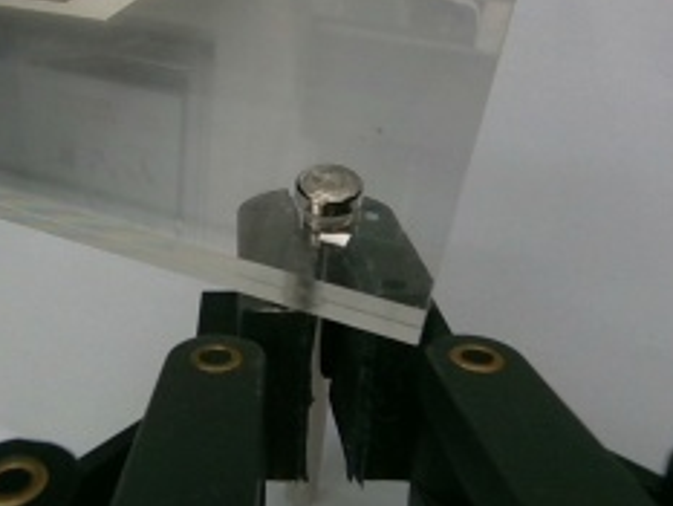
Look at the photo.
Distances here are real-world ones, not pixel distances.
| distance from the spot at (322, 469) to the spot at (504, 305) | 6 centimeters |
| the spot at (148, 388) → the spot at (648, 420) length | 10 centimeters |
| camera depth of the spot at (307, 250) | 8 centimeters |
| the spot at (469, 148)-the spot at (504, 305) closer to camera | the spot at (504, 305) |
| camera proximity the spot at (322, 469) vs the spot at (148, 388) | the spot at (322, 469) |
